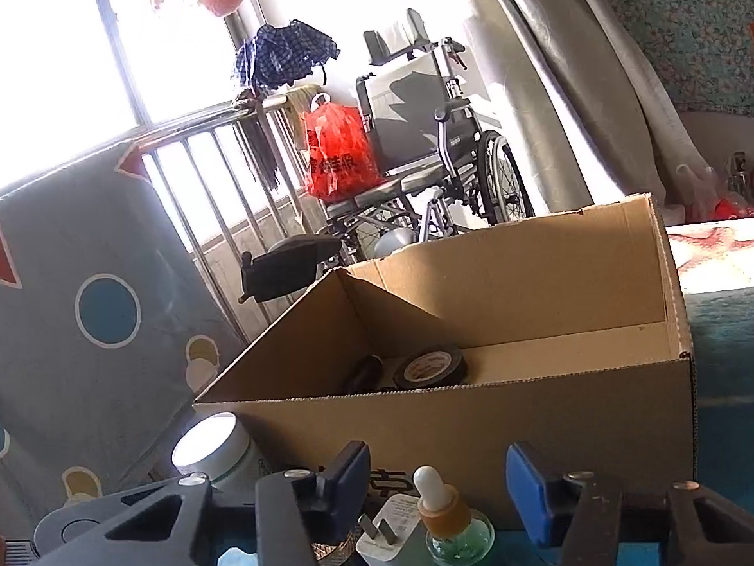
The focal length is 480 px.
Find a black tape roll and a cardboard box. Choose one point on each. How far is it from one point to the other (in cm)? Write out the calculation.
Black tape roll: pixel (438, 365), depth ≈ 44.5 cm
Cardboard box: pixel (566, 316), depth ≈ 42.3 cm
Offset in the image plane ≈ 12.4 cm
Depth offset = 44.5 − 42.3 = 2.2 cm
Straight-line distance = √(offset in the image plane² + depth offset²) = √(12.4² + 2.2²) = 12.6 cm
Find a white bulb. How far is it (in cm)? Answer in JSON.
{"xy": [435, 496], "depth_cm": 19.8}
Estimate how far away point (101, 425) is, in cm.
111.6
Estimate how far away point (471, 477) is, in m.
0.252
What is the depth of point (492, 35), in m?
1.131
